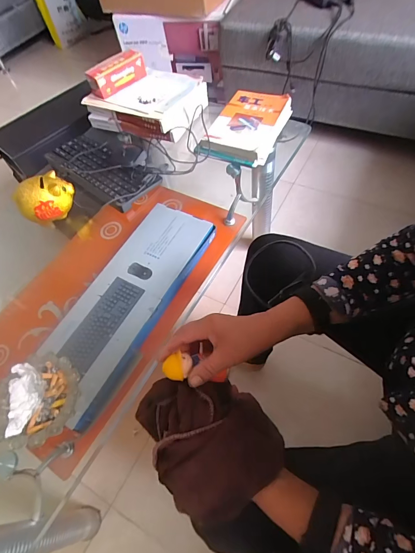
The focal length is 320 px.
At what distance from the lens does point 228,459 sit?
331 mm

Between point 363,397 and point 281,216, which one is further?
point 281,216

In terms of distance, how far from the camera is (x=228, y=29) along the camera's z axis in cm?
136.6

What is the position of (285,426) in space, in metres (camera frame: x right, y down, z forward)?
(0.221, 0.425, 0.898)

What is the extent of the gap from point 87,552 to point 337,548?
730mm

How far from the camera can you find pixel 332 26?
1.188 metres

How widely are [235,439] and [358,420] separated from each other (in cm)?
70.0

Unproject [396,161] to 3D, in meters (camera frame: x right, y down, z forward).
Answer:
(0.792, -0.484, 1.329)

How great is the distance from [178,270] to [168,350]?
1.235ft

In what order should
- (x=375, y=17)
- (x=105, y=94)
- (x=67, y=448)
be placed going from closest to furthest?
(x=67, y=448)
(x=105, y=94)
(x=375, y=17)

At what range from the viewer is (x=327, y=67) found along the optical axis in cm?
122.7

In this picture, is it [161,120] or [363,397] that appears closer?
[161,120]

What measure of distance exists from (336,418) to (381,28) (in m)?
1.343

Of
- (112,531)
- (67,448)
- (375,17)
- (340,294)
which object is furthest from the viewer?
(375,17)

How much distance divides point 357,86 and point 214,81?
72.6cm

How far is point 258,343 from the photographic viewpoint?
0.384 metres

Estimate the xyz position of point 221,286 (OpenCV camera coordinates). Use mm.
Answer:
(47, 32, 1053)

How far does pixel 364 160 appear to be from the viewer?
1369 mm

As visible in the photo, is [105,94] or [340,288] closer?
[340,288]

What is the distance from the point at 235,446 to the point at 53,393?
0.984 ft

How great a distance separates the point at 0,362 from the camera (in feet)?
2.433

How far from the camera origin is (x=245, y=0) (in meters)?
1.565

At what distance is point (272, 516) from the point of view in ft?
1.078
